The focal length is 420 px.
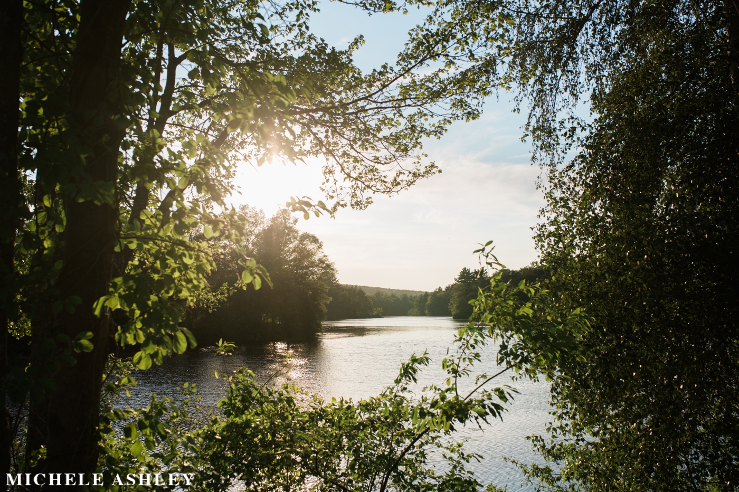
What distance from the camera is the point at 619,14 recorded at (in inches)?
265

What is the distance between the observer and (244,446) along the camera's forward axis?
4.12 meters

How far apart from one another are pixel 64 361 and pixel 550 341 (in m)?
2.87

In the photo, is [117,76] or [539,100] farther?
[539,100]

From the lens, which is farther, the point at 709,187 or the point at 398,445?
the point at 709,187

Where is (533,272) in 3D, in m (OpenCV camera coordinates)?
(5.58, 0.89, 14.33)

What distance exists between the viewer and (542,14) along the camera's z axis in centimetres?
740

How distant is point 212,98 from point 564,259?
563 cm

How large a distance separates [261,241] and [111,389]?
3936 centimetres

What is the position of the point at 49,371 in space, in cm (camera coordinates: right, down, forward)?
(-129, 51, 170)

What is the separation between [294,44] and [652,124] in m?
5.53

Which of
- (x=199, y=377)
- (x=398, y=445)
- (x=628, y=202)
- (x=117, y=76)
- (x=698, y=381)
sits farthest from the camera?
(x=199, y=377)

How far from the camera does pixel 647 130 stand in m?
6.05

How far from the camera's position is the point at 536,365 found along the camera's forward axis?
354cm

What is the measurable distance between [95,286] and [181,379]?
1920cm

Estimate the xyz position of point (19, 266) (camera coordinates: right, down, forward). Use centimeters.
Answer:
(-567, 33, 683)

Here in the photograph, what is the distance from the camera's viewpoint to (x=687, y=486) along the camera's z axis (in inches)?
211

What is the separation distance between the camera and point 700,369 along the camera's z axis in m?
5.19

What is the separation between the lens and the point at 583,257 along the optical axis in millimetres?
6520

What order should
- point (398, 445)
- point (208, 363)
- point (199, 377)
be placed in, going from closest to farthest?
point (398, 445) < point (199, 377) < point (208, 363)

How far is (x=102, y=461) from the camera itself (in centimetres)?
296

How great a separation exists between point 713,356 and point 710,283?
35.4 inches

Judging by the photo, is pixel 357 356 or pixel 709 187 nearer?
pixel 709 187
